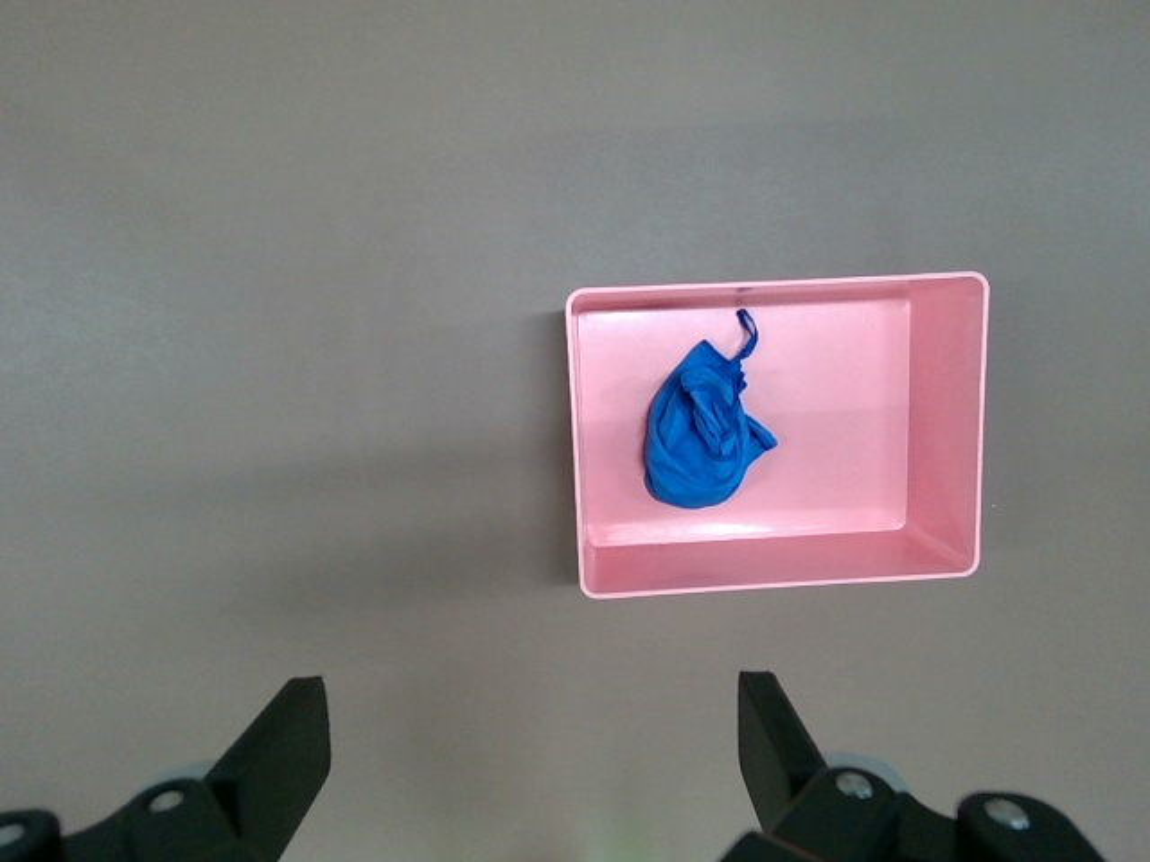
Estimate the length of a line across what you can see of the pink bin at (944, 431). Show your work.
Physical size ≈ 33.1 cm
Edges: (574, 444), (981, 427)
Apparent size = sqrt((981 - 574)^2 + (444 - 427)^2) = 407 px
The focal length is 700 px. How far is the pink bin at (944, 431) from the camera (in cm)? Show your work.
Depth = focal length * physical size / apparent size = 700 * 33.1 / 407 = 56.9 cm
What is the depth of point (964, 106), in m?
0.588
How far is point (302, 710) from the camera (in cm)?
13.6
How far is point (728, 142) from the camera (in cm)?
58.9
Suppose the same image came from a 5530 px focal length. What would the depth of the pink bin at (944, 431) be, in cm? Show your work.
Depth = focal length * physical size / apparent size = 5530 * 33.1 / 407 = 449.7 cm
